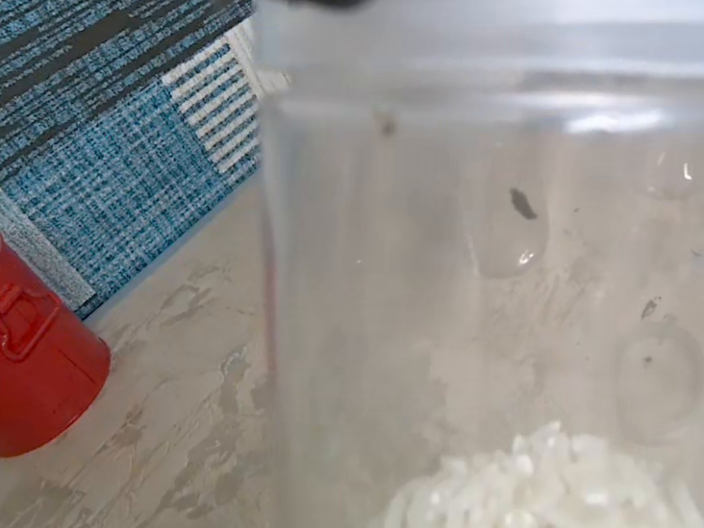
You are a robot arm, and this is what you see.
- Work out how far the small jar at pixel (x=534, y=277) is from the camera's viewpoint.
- Relative to the camera, the small jar at pixel (x=534, y=277) sits at a depth of 5.8 centimeters.
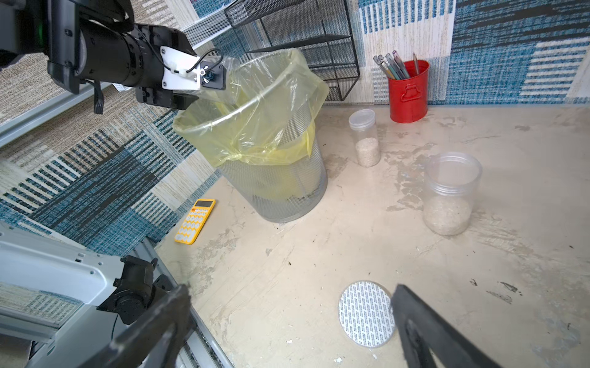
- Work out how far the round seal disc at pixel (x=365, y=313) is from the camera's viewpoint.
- Relative to the camera, the round seal disc at pixel (x=365, y=313) sits at a depth of 32.0 centimeters.
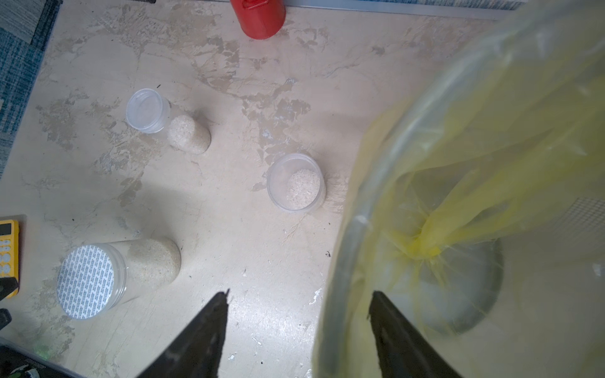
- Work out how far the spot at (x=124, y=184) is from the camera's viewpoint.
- Relative to the camera, the spot at (x=124, y=184) sits at a depth of 41.5 centimeters.
